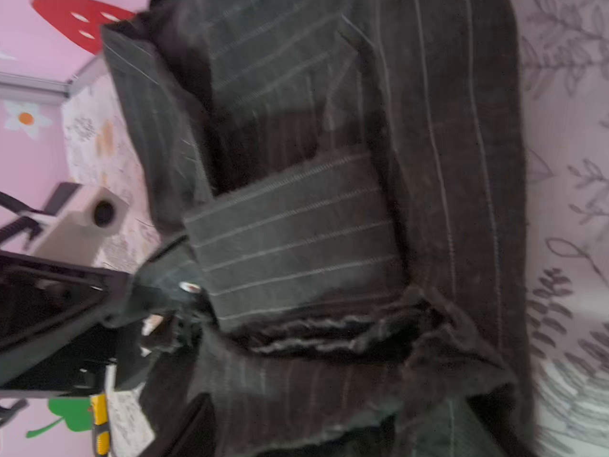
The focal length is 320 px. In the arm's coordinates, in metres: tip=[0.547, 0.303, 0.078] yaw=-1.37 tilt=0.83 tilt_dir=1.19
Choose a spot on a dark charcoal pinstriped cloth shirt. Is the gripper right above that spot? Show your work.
Dark charcoal pinstriped cloth shirt: at (316, 75)
Spot straight below the gripper: (416, 353)
Gap right in the picture ≈ -0.036 m
Gap up in the picture ≈ 0.108 m
Picture right, in the arm's axes = (cos(yaw), sin(yaw)) = (cos(-1.37), sin(-1.37)) = (0.199, -0.980)
Picture up, in the arm's axes = (-sin(yaw), cos(yaw)) = (0.980, 0.199)
Move = gap right × picture right + gap up × picture up = -0.036 × (0.199, -0.980) + 0.108 × (0.980, 0.199) = (0.099, 0.057) m
Target = tip + move = (0.547, 0.303) + (0.099, 0.057) = (0.646, 0.360) m
Length of the move = √(0.099² + 0.057²) = 0.114 m
Lined up (within 0.02 m)? 0.114 ≥ 0.02, so no
